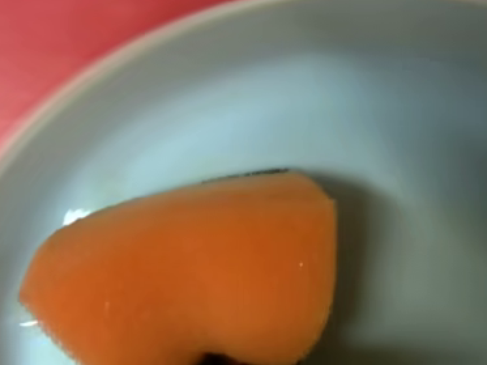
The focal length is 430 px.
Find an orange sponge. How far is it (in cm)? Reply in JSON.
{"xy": [186, 275], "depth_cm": 9.2}
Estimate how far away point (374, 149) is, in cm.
9.5
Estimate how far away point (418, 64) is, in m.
0.092
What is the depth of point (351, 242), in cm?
9.7
